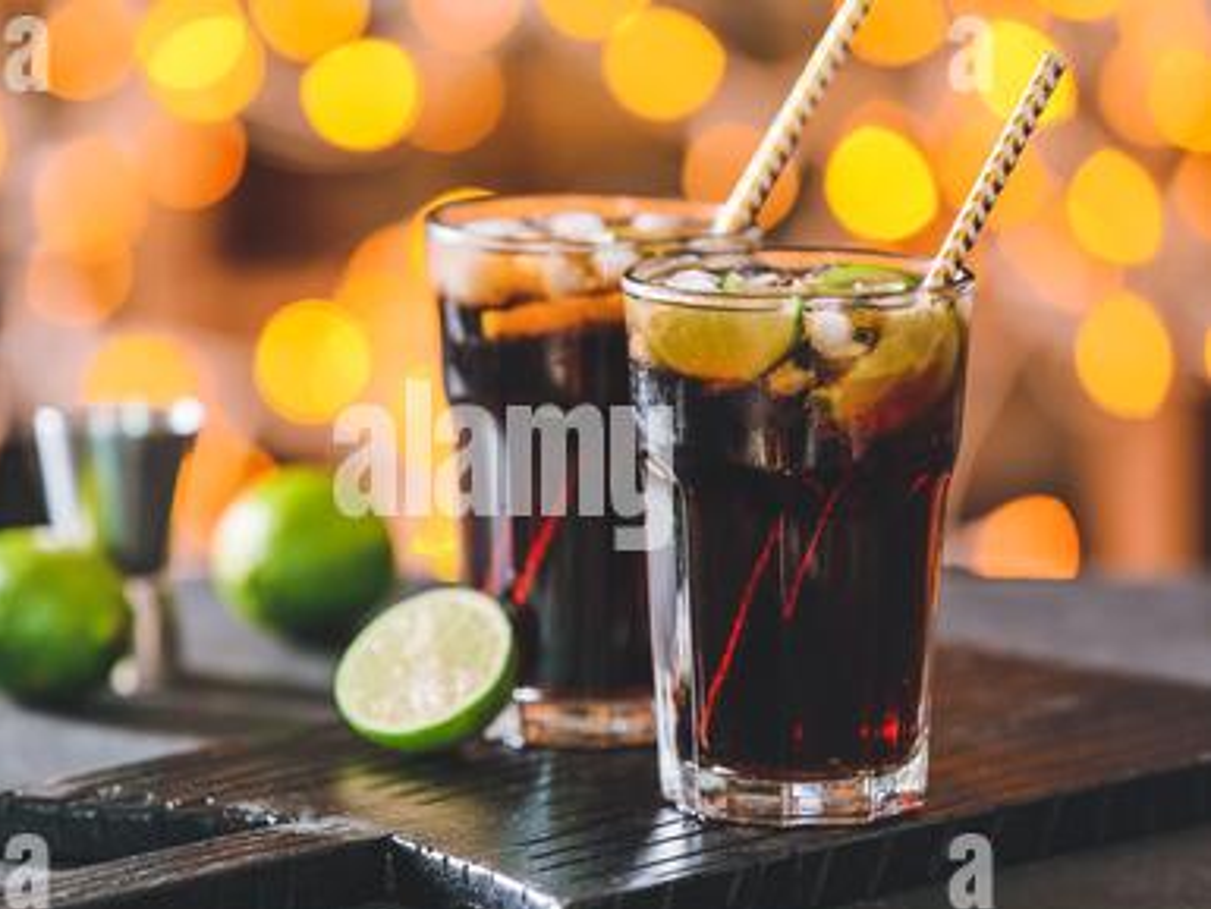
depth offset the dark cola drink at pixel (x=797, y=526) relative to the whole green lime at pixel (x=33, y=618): -7.2 inches
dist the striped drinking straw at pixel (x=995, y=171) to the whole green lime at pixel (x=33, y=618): 13.6 inches
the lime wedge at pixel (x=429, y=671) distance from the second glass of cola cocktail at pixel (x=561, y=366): 3.6 inches
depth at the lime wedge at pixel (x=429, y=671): 42.9 inches
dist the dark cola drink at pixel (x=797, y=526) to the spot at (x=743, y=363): 1.8 inches
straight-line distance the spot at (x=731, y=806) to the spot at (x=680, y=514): 3.0 inches
